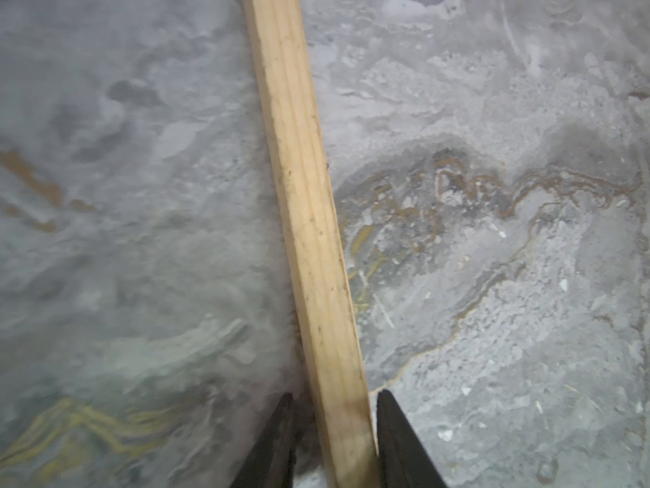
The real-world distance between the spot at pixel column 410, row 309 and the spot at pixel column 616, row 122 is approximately 17.1 cm.
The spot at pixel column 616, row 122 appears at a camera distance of 15.6 cm.
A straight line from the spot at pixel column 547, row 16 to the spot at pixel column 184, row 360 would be 23.3 cm long.
